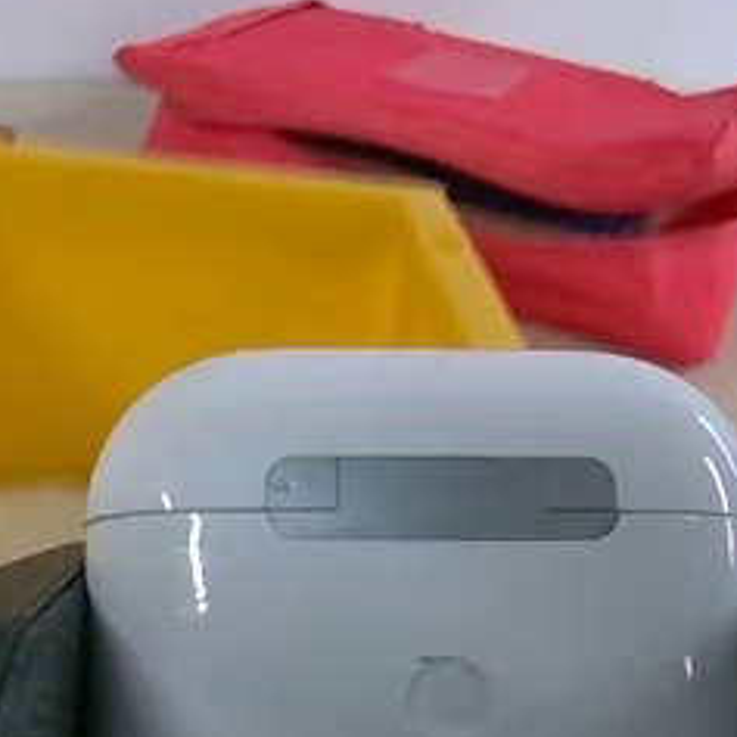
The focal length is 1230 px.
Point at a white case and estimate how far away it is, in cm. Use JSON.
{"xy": [430, 601], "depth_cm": 8.6}
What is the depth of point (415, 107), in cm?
40.4
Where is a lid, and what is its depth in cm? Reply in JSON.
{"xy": [492, 446], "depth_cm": 8.6}
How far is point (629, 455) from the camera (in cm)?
8.6
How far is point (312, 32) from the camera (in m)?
0.499
